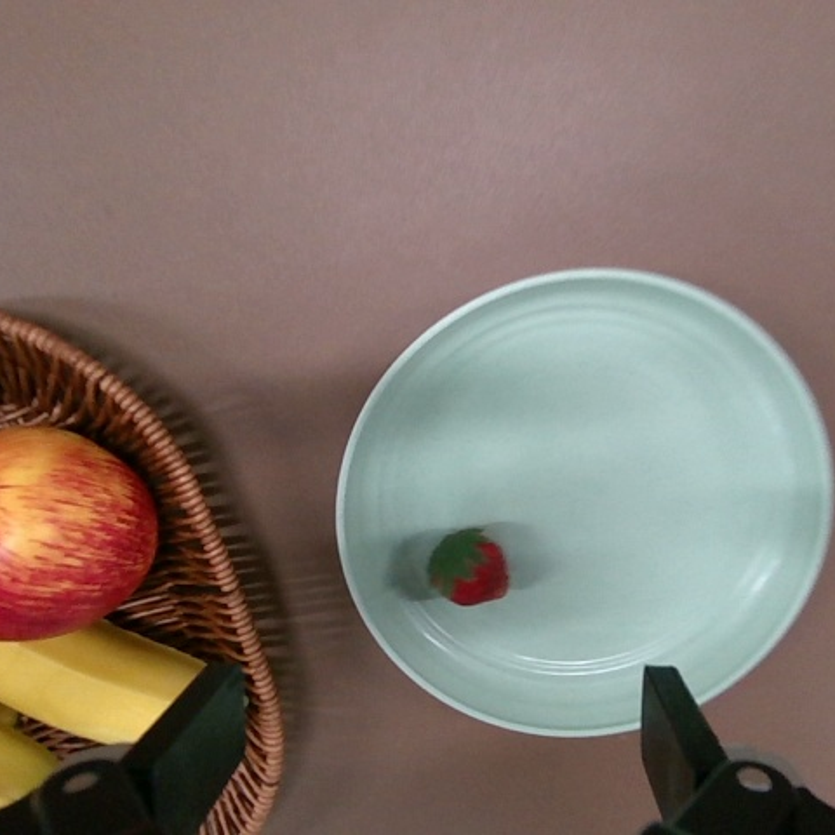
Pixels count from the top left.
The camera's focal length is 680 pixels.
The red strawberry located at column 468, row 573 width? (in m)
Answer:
0.031 m
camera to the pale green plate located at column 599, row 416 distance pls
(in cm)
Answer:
28.2 cm
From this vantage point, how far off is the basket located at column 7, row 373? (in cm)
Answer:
25.4 cm
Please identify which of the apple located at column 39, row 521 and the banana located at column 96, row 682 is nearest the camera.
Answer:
the apple
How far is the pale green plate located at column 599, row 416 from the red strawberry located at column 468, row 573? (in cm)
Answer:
8.4 cm
